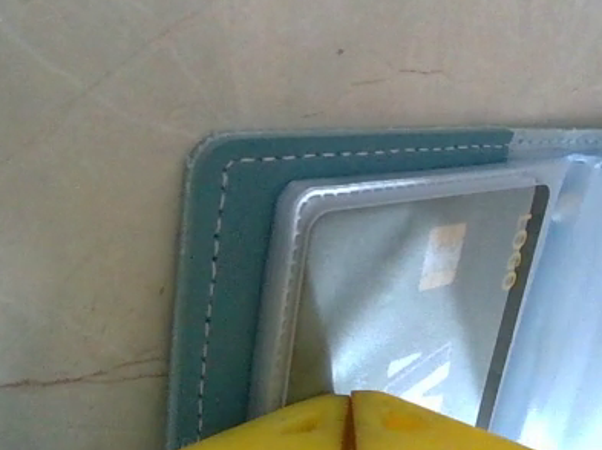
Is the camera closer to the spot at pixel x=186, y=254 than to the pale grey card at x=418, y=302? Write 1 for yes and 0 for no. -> 1
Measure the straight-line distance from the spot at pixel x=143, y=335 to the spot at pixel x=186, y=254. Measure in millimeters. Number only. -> 12
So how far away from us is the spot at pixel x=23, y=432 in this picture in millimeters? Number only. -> 74
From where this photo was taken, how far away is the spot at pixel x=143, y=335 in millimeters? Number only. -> 78
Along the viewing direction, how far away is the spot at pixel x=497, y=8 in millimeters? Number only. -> 89
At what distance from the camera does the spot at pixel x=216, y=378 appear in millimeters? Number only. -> 85
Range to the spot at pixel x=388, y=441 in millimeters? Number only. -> 74
